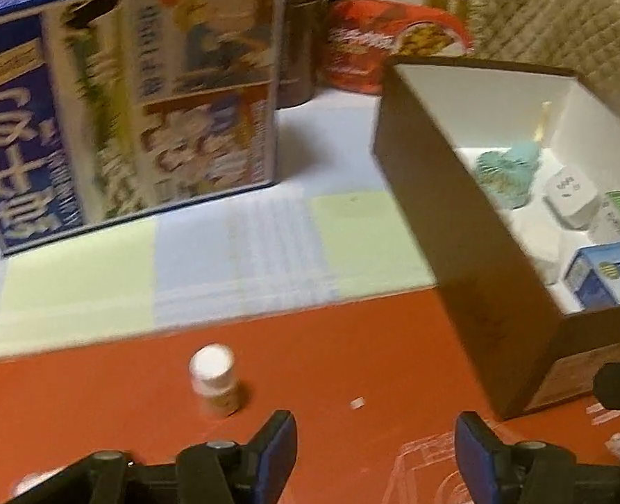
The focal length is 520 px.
Question: For my depth test, please say which of the point at x=564, y=321 and the point at x=107, y=289 is the farther object.
Answer: point at x=107, y=289

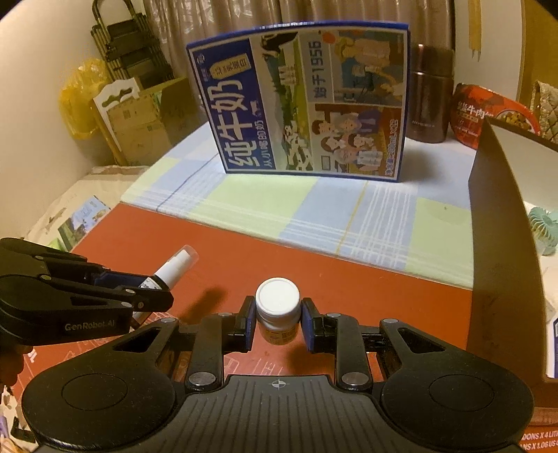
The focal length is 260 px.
Question: For my depth test, please say which of the point at x=305, y=44 and the point at x=409, y=351 is the farther object.
Answer: point at x=305, y=44

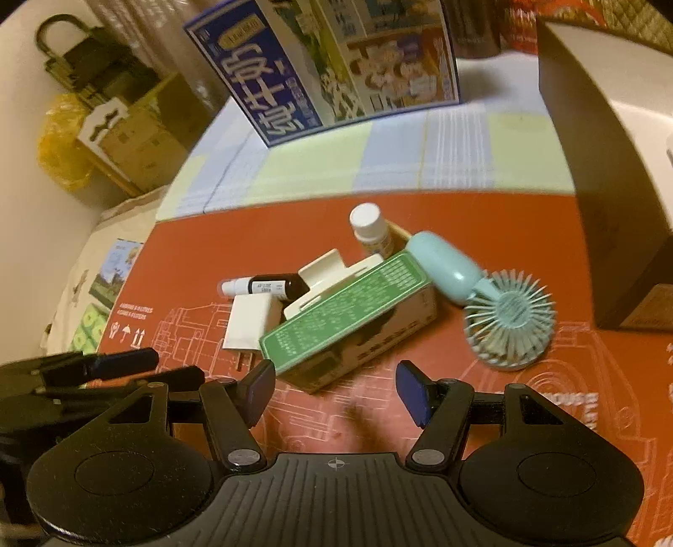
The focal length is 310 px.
Question: For my depth test, please say which of the point at x=293, y=237 and the point at x=107, y=97 is the farther object.
Answer: point at x=107, y=97

